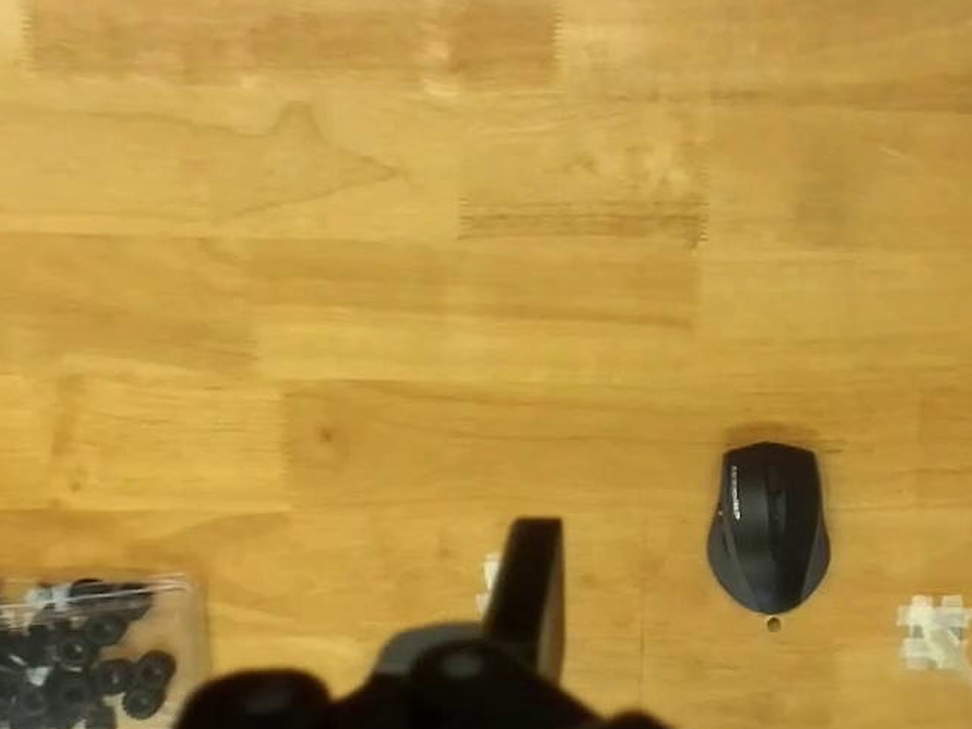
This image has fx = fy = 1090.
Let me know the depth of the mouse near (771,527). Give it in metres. roughly 0.608 metres
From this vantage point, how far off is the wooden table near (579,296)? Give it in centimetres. roughly 60.8 centimetres
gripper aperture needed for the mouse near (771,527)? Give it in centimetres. roughly 6.6 centimetres
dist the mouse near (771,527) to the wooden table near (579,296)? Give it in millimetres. roughly 167 millimetres
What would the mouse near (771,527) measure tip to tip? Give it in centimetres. roughly 10.4 centimetres
